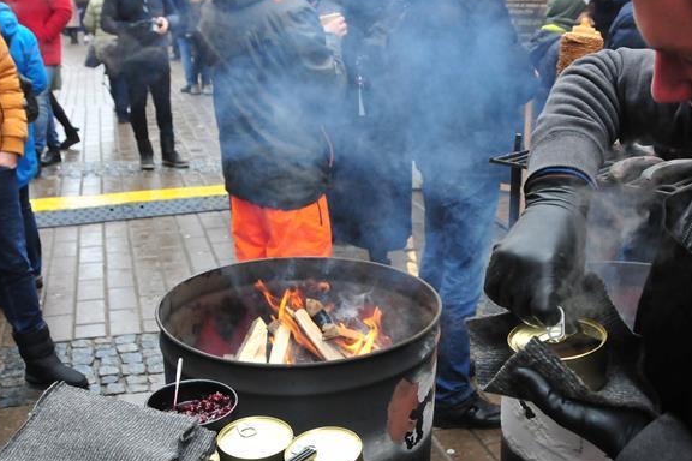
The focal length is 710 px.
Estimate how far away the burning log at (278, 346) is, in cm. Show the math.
Opposite edges: (282, 324), (278, 364)
Physical size ≈ 15.9 cm
Size in the image = √((282 − 278)² + (364 − 324)²) = 40 px
Distance = focal length × physical size / size in the image = 710 × 15.9 / 40 = 282.2 cm
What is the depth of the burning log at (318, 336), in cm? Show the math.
Opposite edges: (294, 310), (335, 360)
Physical size ≈ 25.9 cm
Size in the image = √((335 − 294)² + (360 − 310)²) = 65 px
Distance = focal length × physical size / size in the image = 710 × 25.9 / 65 = 282.9 cm
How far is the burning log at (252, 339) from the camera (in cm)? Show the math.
Opposite edges: (258, 317), (258, 362)
Physical size ≈ 18.3 cm
Size in the image = 362 − 317 = 45 px
Distance = focal length × physical size / size in the image = 710 × 18.3 / 45 = 288.7 cm
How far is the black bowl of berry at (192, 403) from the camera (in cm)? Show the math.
Opposite edges: (153, 391), (232, 419)
Physical size ≈ 23.8 cm
Size in the image = √((232 − 153)² + (419 − 391)²) = 84 px
Distance = focal length × physical size / size in the image = 710 × 23.8 / 84 = 201.2 cm
